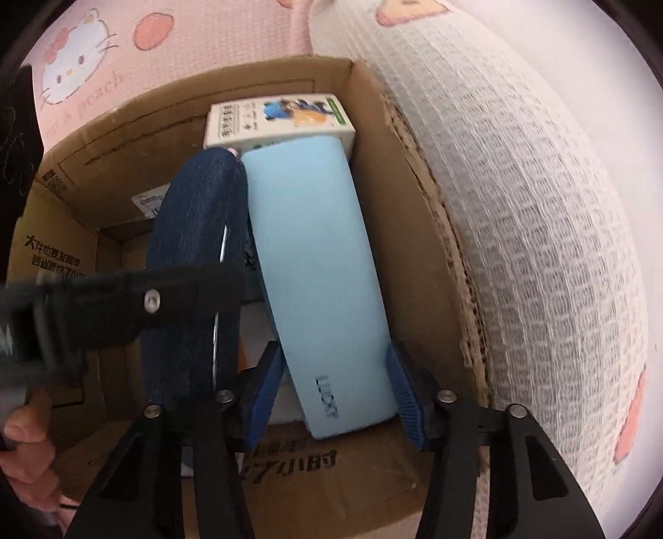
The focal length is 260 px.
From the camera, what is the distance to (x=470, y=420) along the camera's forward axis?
6.5 centimetres

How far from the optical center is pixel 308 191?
0.12 m

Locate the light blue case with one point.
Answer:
[319,282]

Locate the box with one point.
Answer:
(397, 231)

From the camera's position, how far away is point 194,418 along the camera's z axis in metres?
0.07

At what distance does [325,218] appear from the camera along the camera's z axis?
0.12 metres

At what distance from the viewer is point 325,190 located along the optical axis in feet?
0.41

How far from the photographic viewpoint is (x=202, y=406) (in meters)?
0.07

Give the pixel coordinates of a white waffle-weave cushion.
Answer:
(538,257)

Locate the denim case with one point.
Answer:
[193,221]

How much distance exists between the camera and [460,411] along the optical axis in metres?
0.07

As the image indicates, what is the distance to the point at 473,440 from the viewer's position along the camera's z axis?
56 mm

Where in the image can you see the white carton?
(277, 120)
